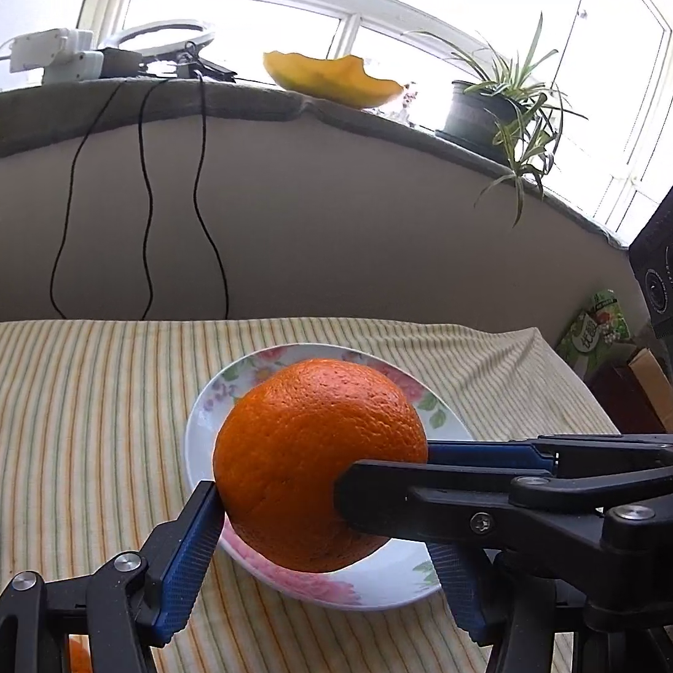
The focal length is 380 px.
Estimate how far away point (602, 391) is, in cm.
70.1
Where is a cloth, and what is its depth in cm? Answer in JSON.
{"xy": [50, 427], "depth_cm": 19.2}
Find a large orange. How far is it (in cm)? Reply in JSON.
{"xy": [286, 441], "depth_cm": 9.8}
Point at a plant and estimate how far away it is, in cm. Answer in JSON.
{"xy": [531, 139], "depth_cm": 32.5}
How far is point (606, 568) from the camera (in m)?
0.041
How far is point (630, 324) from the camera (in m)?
0.833
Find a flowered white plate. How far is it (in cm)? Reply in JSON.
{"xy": [395, 574], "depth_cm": 17.0}
